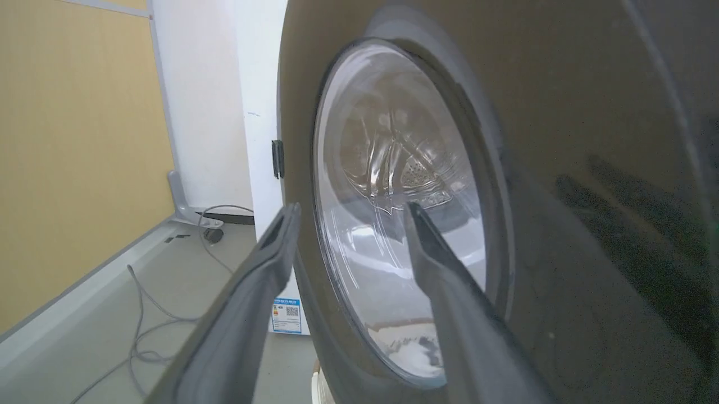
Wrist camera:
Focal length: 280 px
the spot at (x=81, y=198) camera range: 724 mm
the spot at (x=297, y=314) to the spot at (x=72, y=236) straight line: 656 mm
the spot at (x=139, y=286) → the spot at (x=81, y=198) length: 304 mm
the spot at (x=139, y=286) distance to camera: 828 mm
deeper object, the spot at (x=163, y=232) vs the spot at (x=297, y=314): the spot at (x=163, y=232)
